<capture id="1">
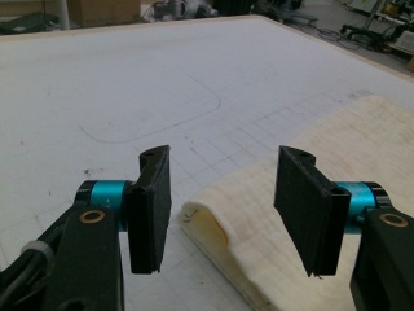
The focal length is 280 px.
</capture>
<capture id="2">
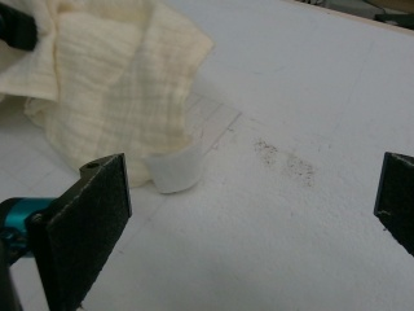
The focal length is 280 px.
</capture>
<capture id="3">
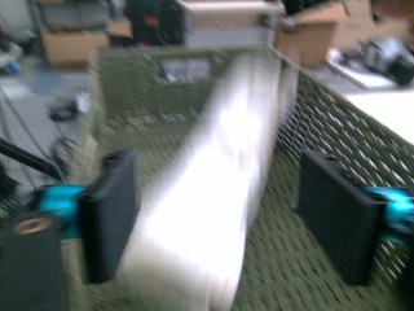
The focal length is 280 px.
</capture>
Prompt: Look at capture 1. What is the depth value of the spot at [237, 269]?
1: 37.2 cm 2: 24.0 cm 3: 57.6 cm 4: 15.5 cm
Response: 4

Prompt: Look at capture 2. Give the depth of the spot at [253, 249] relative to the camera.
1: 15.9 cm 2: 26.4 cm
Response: 1

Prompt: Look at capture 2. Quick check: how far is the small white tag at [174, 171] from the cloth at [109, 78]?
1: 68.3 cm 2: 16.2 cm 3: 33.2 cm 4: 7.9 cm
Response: 4

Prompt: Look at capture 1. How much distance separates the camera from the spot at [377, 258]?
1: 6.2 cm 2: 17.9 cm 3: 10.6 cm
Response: 1

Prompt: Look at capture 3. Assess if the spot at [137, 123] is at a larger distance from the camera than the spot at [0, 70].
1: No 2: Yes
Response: 1

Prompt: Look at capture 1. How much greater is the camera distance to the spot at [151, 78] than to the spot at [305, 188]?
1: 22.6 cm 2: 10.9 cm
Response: 1

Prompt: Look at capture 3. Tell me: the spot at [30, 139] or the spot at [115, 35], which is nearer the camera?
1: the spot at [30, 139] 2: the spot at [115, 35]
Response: 1

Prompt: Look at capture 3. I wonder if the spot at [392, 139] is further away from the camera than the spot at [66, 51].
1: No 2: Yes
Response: 1

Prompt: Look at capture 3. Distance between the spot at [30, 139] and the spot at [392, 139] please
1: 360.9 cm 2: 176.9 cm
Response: 2

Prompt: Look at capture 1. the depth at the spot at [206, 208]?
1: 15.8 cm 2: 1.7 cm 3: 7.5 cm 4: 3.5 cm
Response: 1

